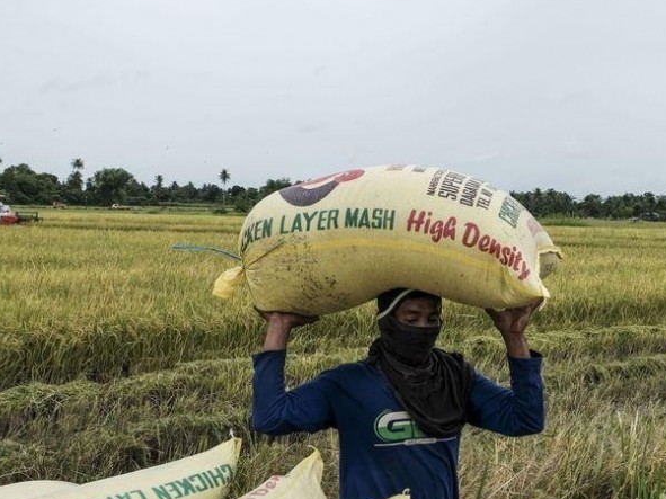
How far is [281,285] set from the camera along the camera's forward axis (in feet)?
6.90

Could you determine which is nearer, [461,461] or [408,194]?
[408,194]

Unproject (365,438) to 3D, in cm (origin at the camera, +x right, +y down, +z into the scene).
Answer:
(9, 51, 193)

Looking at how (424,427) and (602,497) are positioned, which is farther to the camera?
(602,497)

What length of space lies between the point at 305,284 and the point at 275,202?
26cm

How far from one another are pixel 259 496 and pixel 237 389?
10.1 feet

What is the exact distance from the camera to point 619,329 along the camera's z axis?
7781mm

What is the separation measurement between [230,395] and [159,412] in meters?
0.53

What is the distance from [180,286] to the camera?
831 centimetres

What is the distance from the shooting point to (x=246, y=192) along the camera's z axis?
227 feet

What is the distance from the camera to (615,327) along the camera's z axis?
7971 millimetres

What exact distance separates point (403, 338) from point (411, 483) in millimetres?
396

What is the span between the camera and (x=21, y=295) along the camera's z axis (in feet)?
22.1

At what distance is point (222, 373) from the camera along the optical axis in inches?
211

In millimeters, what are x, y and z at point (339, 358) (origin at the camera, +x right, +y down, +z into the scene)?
(62, 892, 5919)

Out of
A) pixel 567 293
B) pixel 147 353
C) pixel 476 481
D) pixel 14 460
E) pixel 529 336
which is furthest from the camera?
pixel 567 293

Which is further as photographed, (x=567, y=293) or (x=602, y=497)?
(x=567, y=293)

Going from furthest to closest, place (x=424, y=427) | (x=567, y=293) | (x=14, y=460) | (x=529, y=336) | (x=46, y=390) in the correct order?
1. (x=567, y=293)
2. (x=529, y=336)
3. (x=46, y=390)
4. (x=14, y=460)
5. (x=424, y=427)

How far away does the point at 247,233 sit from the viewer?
85.0 inches

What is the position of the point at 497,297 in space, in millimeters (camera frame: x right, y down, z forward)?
(447, 132, 1948)

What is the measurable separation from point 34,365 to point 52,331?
0.92 feet

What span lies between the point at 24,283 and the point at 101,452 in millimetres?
4341

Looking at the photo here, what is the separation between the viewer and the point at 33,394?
482 cm
